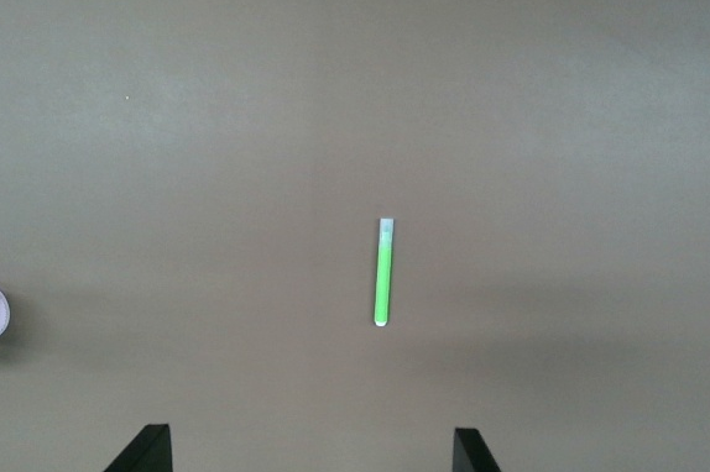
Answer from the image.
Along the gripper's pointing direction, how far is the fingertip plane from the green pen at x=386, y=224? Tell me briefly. 42.0cm in the pointing direction.
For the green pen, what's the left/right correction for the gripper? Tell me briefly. Something like 5.9cm to the right.
